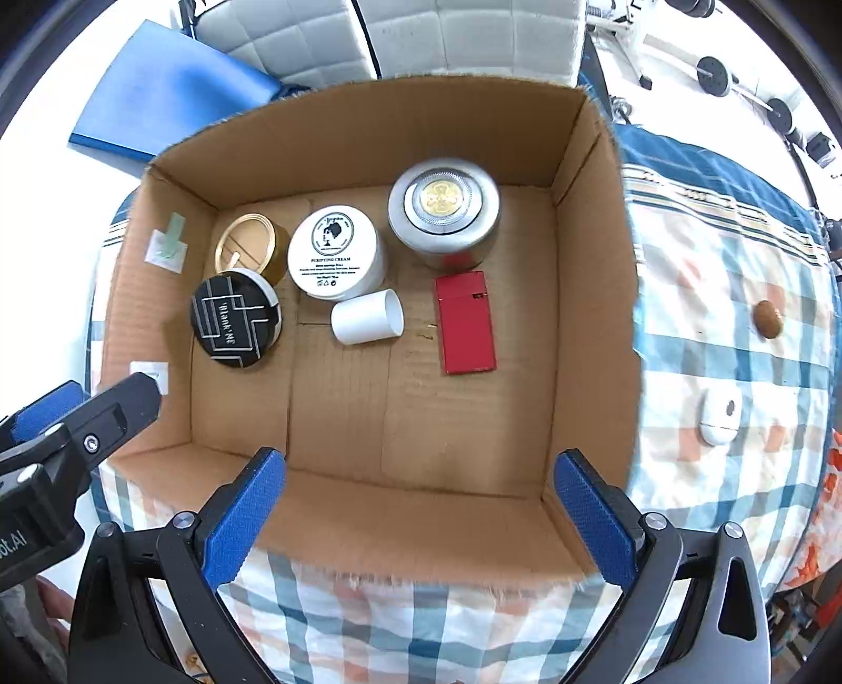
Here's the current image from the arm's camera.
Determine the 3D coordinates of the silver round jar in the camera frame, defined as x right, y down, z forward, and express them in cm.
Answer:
(1.5, -8.9, 17.2)
